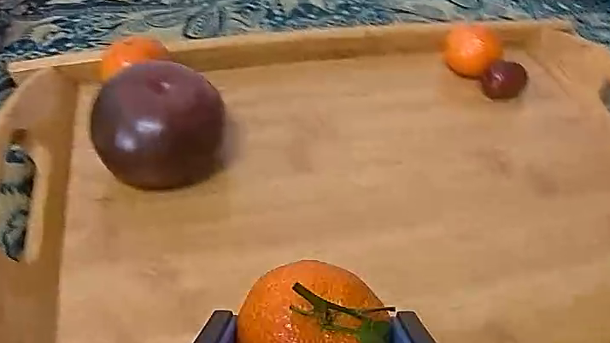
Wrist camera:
If the robot turns its camera a little to the left, does the date move toward the middle of the view?
(A) yes
(B) no
-> (B)
Starting a slow downward pan at the top of the picture, which would a viewer see before the other: the date or the orange tangerine at (310, 340)?
(A) the orange tangerine
(B) the date
-> (B)
To close the gap between the date and the orange tangerine at (310, 340) by moving only the date, which way should the arm slide it in the image, right or left?
(A) right
(B) left
-> (B)
In the camera view, does sliding the small tangerine at (472, 49) toward the dark purple round fruit at (156, 123) mean moving it right or left?
(A) right
(B) left
-> (B)
To reach the dark purple round fruit at (156, 123) from the image centre, should the gripper move away from or towards the image's right edge?
(A) away from
(B) towards
-> (A)
If the image is cropped to the columns between its left edge and the small tangerine at (472, 49)'s center, is the orange tangerine at (310, 340)'s center inside the crop?
(A) yes
(B) no
-> (A)
